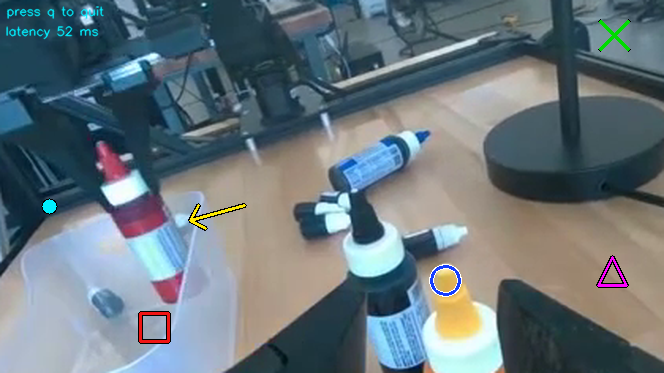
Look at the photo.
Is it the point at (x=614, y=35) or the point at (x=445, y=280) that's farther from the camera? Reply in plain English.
Probably the point at (x=614, y=35).

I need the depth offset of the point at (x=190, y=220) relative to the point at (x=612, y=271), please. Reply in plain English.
It's 93 mm farther away.

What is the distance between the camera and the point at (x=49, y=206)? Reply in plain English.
The depth is 757 mm.

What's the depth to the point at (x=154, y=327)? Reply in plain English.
About 404 mm.

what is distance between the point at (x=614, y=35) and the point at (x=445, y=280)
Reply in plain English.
approx 4052 mm

